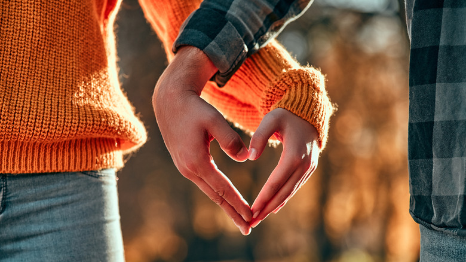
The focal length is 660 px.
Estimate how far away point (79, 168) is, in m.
0.736
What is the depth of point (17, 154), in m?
0.706
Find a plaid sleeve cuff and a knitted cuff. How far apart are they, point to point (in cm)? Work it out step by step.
Plaid sleeve cuff: pixel (214, 42), depth ~ 72.6 cm
Knitted cuff: pixel (301, 98), depth ~ 68.8 cm
Offset in the image plane ~ 11.2 cm
Depth offset = 72.6 - 68.8 = 3.8 cm
Straight-line distance = sqrt(offset in the image plane**2 + depth offset**2) = sqrt(11.2**2 + 3.8**2) = 11.8 cm
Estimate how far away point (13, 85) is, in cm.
70.3
